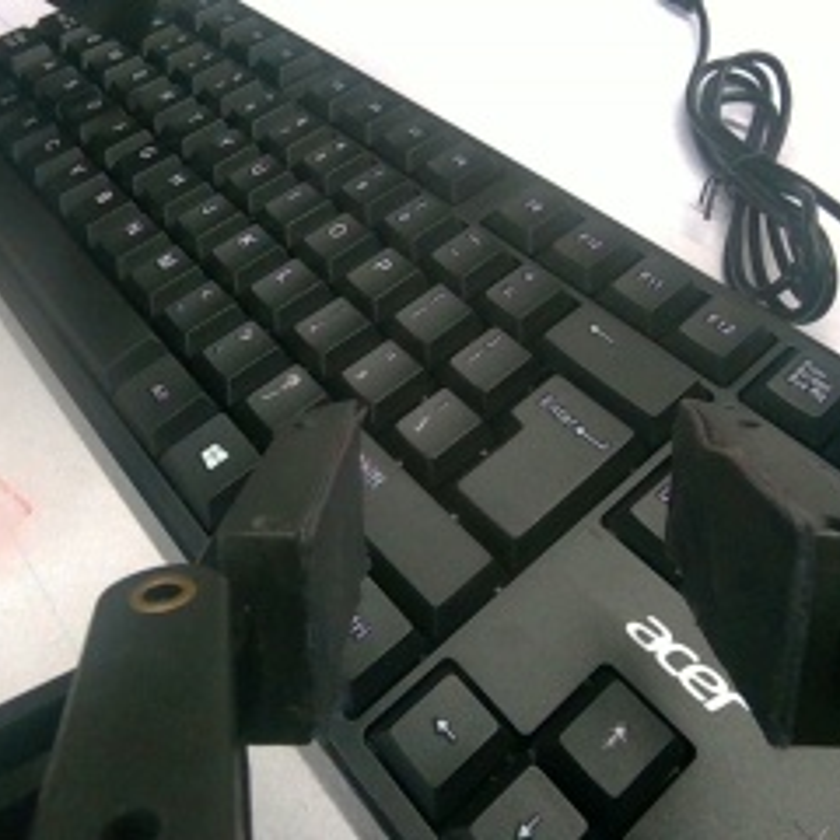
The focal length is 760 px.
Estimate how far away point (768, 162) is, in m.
0.207
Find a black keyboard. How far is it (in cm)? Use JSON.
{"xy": [264, 250], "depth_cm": 19.1}
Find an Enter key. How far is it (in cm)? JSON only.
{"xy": [558, 467], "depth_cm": 14.5}
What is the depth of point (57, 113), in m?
0.243
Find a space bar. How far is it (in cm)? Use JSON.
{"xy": [113, 341], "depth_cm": 17.9}
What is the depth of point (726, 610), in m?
0.086
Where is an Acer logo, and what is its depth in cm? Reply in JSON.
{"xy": [701, 680], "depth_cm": 12.3}
